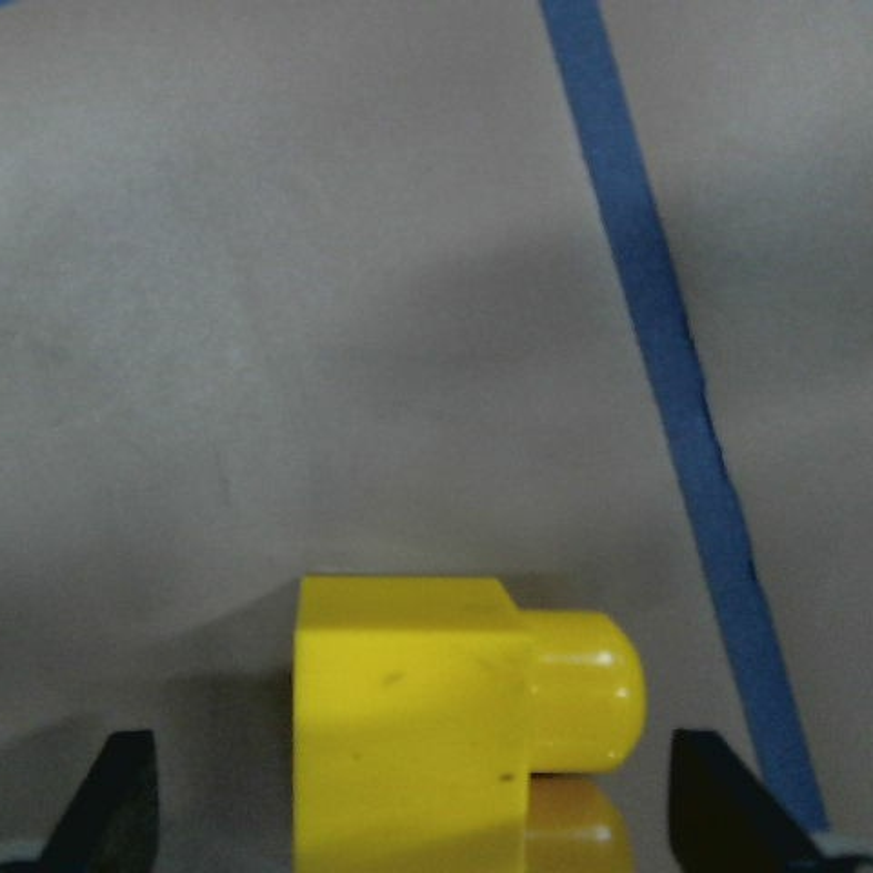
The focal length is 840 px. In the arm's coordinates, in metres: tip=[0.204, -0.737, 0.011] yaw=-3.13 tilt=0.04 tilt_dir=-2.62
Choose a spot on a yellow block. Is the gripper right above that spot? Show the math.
Yellow block: pixel (433, 730)
Going straight down, the gripper lands at: (419, 742)
Gap right in the image ≈ 0.000 m
Gap up in the image ≈ 0.014 m
Image right, in the arm's axes = (cos(yaw), sin(yaw)) = (cos(-3.13), sin(-3.13)) = (-1.000, -0.012)
Image up, in the arm's axes = (-sin(yaw), cos(yaw)) = (0.012, -1.000)
Move = gap right * image right + gap up * image up = 0.000 * (-1.000, -0.012) + 0.014 * (0.012, -1.000) = (0.000, -0.014) m
Target = tip + move = (0.204, -0.737) + (0.000, -0.014) = (0.204, -0.751) m
Length of the move = sqrt(0.000^2 + (-0.014)^2) = 0.014 m
Lined up (within 0.02 m)? 0.014 < 0.02, so yes
